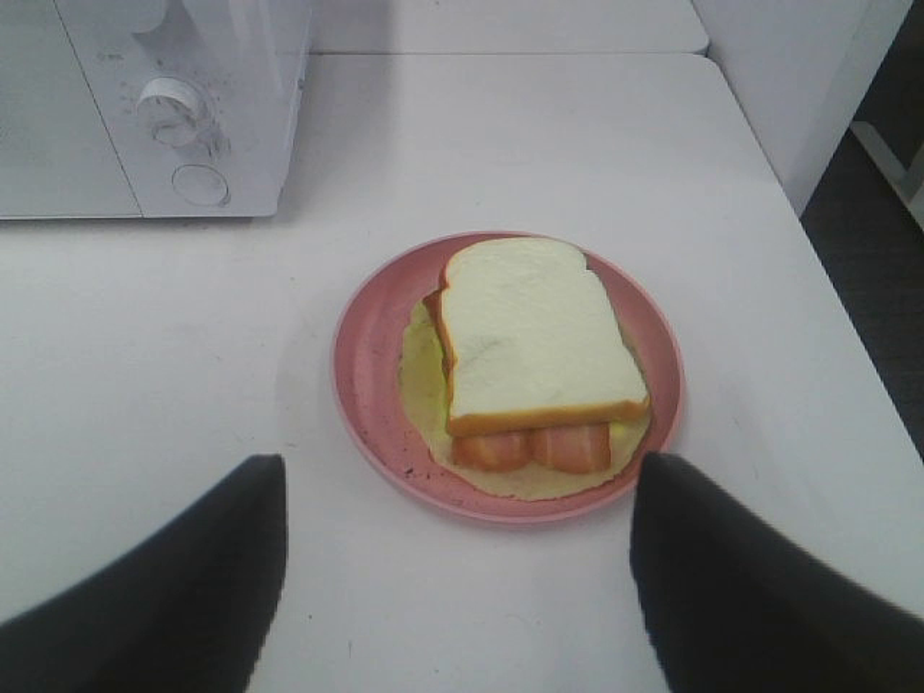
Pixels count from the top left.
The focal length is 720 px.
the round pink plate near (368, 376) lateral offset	50 millimetres to the left.
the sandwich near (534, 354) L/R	Right.
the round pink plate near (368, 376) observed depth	439 millimetres.
